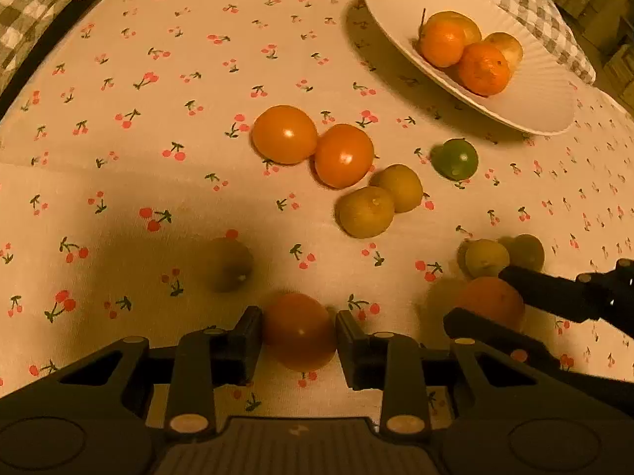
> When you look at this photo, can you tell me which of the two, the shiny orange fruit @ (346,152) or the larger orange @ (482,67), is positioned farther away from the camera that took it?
larger orange
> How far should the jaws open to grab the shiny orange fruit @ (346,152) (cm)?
3.6
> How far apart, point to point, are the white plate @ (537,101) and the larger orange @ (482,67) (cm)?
8.1
